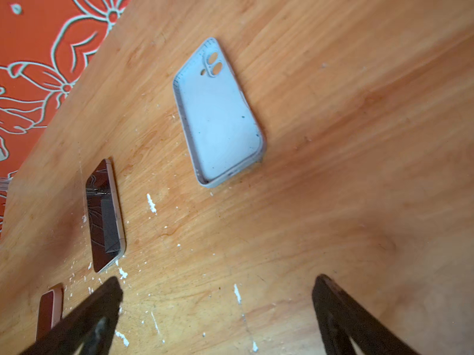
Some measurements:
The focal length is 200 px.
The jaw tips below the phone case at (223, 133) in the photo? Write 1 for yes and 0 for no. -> 1
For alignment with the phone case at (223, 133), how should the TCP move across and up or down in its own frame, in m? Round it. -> right 0.01 / up 0.03
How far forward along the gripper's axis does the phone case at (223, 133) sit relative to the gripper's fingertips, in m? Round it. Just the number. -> 0.13
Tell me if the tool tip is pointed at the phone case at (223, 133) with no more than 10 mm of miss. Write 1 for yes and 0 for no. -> 0
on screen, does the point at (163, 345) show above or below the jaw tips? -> below
